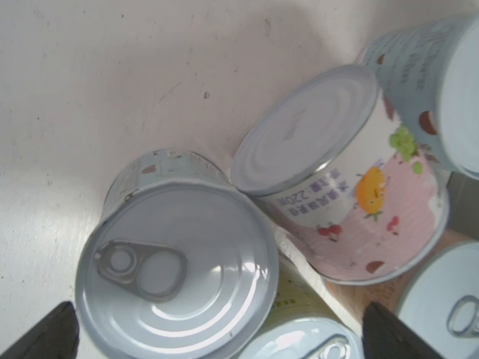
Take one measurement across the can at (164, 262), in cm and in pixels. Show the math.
True size ≈ 7.4 cm
Edge pixels: (93, 231), (269, 308)
Size in the image = √((269 − 93)² + (308 − 231)²) = 192 px
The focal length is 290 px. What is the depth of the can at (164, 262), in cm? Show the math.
Depth = focal length × true size ÷ size in the image = 290 × 7.4 ÷ 192 = 11.2 cm
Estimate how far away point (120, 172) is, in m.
0.15
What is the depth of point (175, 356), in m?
0.11
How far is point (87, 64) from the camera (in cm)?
14.4
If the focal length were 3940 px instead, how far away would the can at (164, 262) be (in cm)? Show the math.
Depth = focal length × true size ÷ size in the image = 3940 × 7.4 ÷ 192 = 151.9 cm
